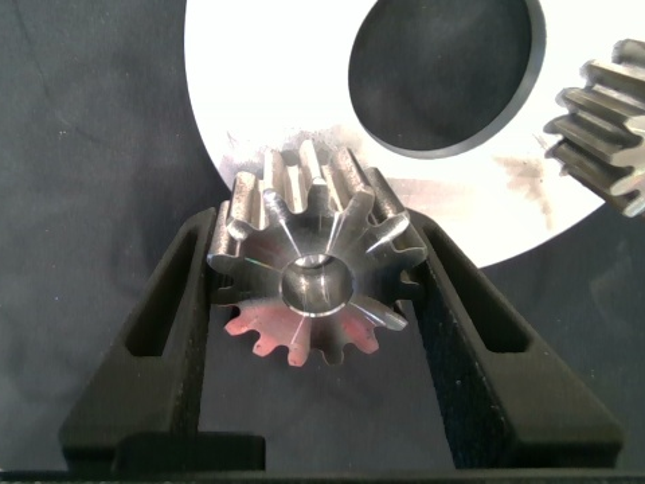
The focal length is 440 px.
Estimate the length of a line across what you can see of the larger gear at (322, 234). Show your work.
Physical size ≈ 5.2 cm
Edge pixels: (289, 351), (346, 151)
Size in the image = √((346 - 289)² + (351 - 151)²) = 208 px
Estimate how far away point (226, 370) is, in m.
0.192
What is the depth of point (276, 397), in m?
0.200
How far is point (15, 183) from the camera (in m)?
0.148
